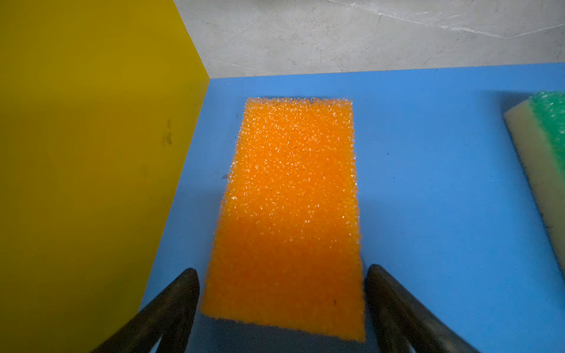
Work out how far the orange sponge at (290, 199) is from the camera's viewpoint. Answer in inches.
4.0 in

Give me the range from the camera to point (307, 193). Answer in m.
0.102 m

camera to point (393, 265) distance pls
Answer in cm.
10.0 cm

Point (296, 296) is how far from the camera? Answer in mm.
84 mm

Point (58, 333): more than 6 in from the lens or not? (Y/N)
N

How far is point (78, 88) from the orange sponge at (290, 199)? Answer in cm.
9.6 cm

